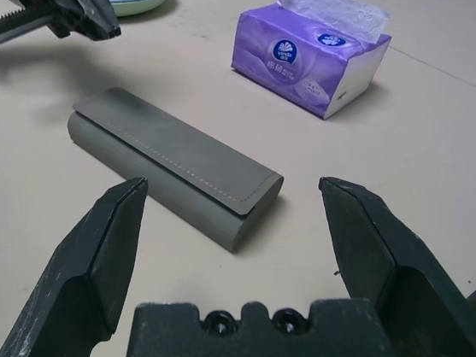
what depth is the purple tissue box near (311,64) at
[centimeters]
29.4cm
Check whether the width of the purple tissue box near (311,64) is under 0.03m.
no
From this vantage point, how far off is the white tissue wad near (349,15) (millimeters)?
303mm
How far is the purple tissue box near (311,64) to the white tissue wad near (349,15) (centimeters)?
6.2cm
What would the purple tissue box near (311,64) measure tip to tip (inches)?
5.5in
